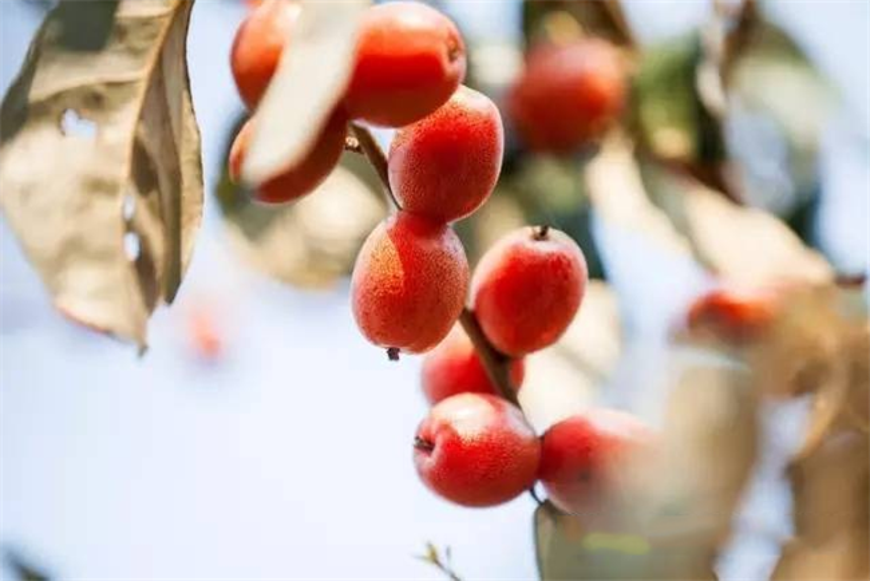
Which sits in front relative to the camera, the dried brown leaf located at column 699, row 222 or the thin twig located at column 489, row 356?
the thin twig

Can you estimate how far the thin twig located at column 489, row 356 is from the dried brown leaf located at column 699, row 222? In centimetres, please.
7.7 cm

